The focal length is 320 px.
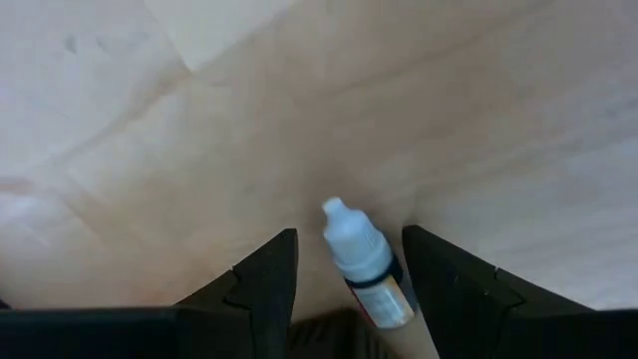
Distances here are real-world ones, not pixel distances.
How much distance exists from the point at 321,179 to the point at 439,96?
0.036 metres

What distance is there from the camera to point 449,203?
85 mm

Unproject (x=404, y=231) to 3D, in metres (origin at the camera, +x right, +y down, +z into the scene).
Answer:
(0.024, 0.014, 0.095)

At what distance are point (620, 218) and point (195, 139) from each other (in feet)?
0.363

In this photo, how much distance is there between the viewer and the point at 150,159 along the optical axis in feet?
0.317

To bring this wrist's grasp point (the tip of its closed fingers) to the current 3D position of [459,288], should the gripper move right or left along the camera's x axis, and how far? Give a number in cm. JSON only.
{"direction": "right", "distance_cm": 2.1}

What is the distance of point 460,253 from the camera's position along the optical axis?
83 mm

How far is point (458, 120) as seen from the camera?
0.238 ft

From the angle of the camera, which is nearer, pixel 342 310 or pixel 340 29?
pixel 340 29

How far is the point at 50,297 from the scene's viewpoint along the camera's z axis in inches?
6.23

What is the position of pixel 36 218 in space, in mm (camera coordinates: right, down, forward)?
(-111, 14, 124)

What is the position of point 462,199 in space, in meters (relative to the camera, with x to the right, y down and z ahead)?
(0.036, 0.004, 0.084)

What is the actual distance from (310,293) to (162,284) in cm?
6.4

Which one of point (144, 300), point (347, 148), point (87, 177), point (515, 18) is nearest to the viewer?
point (515, 18)

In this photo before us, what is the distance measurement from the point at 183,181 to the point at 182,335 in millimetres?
70

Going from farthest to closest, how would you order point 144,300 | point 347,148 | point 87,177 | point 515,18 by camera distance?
1. point 144,300
2. point 87,177
3. point 347,148
4. point 515,18

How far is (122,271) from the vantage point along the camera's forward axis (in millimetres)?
133

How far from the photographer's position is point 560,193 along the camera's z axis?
77 mm

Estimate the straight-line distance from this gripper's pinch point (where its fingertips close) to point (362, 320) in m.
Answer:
0.034

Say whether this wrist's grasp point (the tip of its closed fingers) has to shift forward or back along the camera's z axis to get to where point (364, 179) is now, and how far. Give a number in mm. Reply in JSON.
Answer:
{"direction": "back", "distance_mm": 24}

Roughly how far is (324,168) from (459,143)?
34 mm

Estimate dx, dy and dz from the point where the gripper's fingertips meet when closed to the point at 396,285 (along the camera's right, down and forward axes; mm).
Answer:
(12, 12, -13)

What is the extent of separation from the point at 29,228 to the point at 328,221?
0.125 meters

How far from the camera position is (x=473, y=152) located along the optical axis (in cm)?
7.6

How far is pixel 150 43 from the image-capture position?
7.7 centimetres

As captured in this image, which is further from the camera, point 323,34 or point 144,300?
point 144,300

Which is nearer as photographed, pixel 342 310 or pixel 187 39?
pixel 187 39
